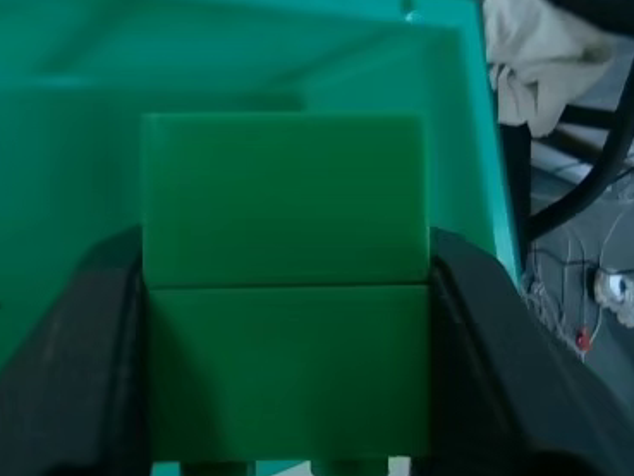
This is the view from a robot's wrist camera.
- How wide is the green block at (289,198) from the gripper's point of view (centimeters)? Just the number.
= 2.0
